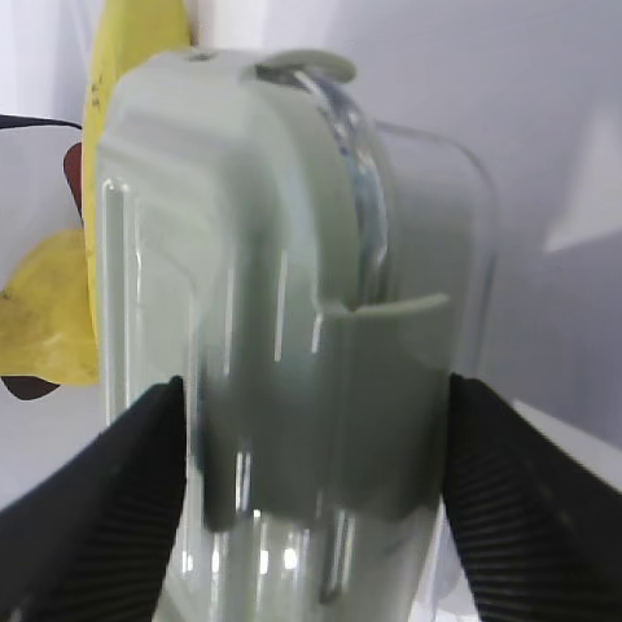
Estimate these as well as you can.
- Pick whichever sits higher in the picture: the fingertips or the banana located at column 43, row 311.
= the banana located at column 43, row 311
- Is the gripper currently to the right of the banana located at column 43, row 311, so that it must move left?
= yes
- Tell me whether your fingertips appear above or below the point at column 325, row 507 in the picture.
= above
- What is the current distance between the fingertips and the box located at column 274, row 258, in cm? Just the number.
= 4.2
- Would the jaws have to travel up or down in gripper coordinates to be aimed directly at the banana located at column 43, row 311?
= down
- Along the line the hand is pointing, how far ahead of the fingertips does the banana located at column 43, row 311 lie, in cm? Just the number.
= 14.4
